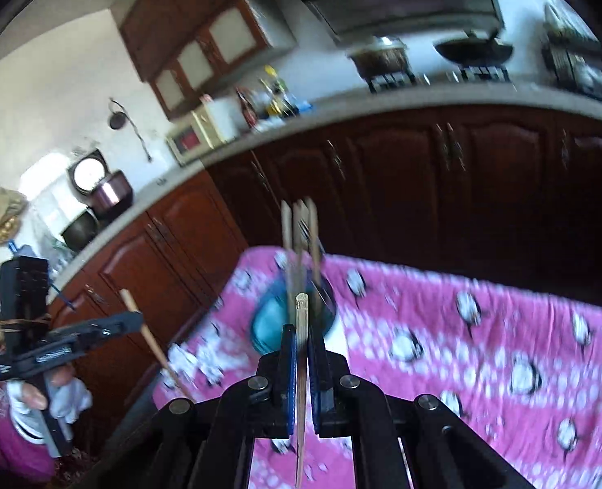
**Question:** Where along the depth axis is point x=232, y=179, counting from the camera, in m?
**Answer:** 1.256 m

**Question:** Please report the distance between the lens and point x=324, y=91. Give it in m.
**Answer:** 1.248 m

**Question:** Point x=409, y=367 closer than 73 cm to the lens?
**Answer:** Yes

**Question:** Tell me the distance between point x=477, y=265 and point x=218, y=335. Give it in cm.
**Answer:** 96.9 cm

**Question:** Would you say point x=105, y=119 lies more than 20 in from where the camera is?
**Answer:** Yes

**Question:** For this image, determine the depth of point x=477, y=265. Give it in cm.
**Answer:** 84.3 cm

